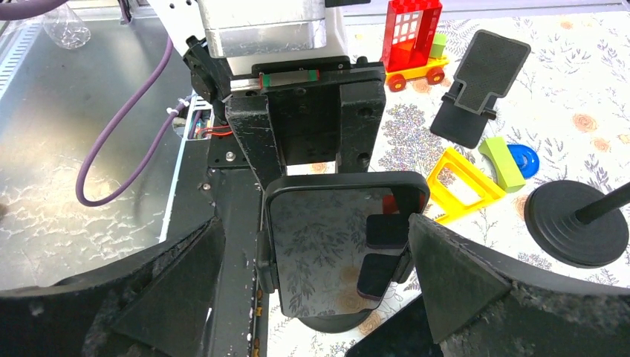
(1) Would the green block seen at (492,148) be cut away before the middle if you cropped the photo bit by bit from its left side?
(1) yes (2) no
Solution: 2
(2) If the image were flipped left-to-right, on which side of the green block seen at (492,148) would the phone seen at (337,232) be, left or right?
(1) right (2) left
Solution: 1
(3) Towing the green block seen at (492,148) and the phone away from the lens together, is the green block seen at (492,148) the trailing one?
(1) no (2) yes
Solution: 1
